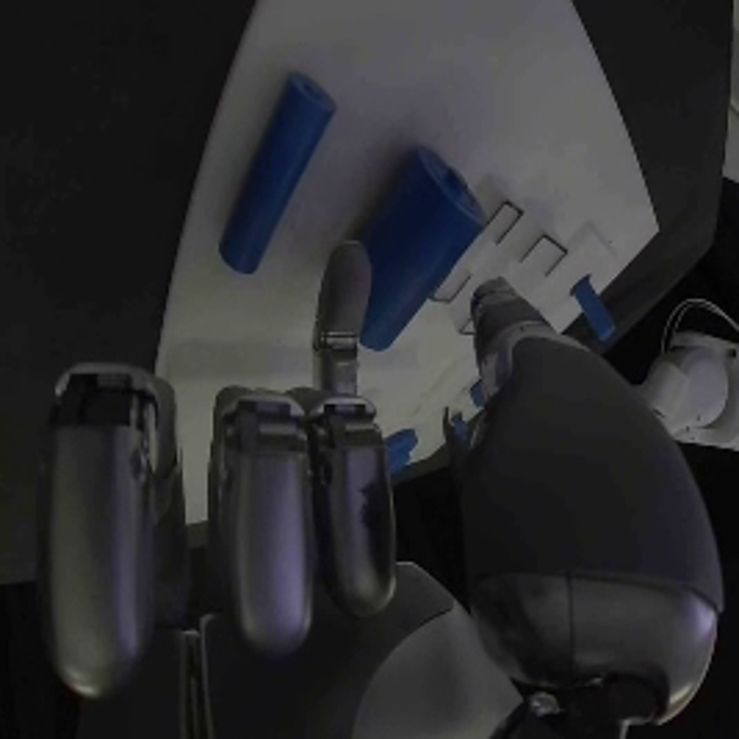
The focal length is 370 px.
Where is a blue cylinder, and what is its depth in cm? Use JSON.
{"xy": [427, 214], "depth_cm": 11.9}
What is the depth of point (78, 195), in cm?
8.4
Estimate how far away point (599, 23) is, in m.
0.12
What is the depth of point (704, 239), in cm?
46.8
